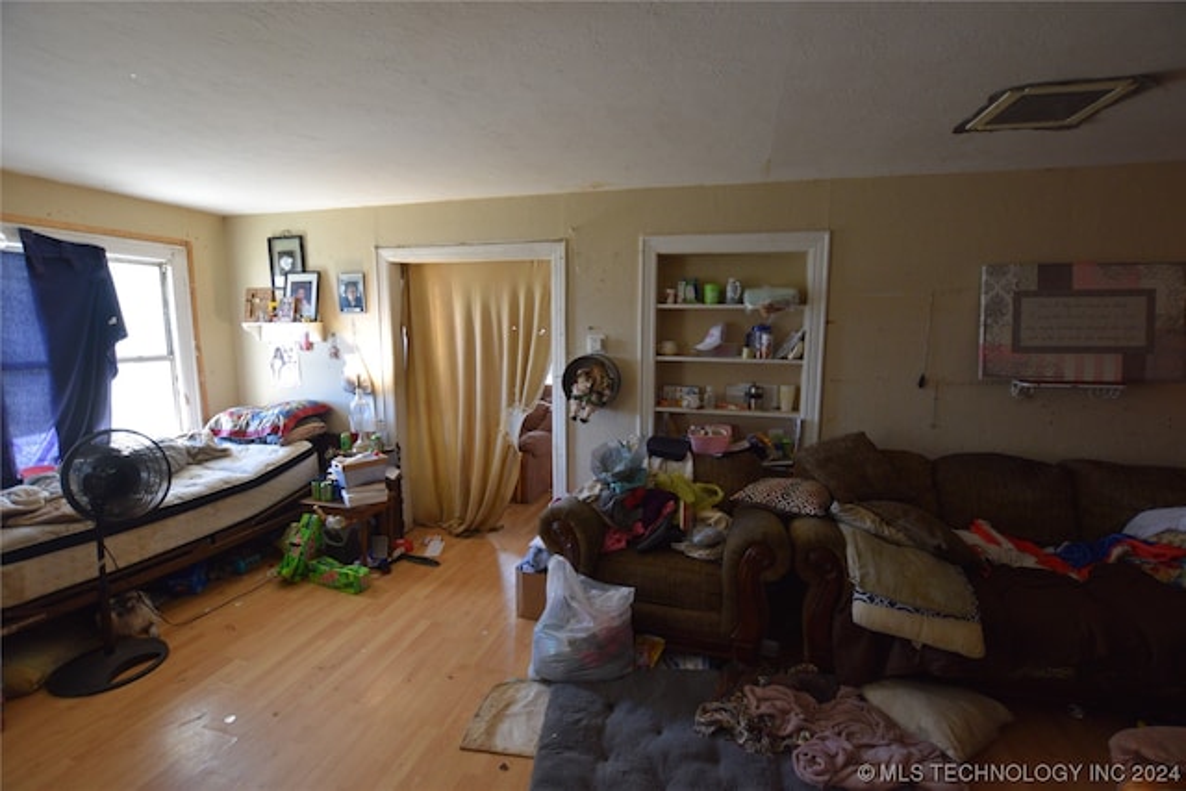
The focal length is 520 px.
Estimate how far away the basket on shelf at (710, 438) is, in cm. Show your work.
Edges: (687, 437), (733, 437)
Physical span ~ 25.0 cm
Apparent span = 733 - 687 = 46 px
Distance from the camera = focal length * physical span / apparent span = 520 * 25.0 / 46 = 282.6 cm
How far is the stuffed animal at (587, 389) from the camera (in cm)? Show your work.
Edges: (586, 366), (586, 423)
Physical span ~ 33.5 cm
Apparent span = 423 - 366 = 57 px
Distance from the camera = focal length * physical span / apparent span = 520 * 33.5 / 57 = 305.6 cm
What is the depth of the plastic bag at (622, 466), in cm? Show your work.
Edges: (590, 466), (647, 466)
Physical span ~ 29.8 cm
Apparent span = 647 - 590 = 57 px
Distance from the camera = focal length * physical span / apparent span = 520 * 29.8 / 57 = 271.9 cm
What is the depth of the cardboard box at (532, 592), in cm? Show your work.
Edges: (531, 572), (529, 621)
Physical span ~ 25.1 cm
Apparent span = sqrt((531 - 529)**2 + (621 - 572)**2) = 49 px
Distance from the camera = focal length * physical span / apparent span = 520 * 25.1 / 49 = 266.4 cm
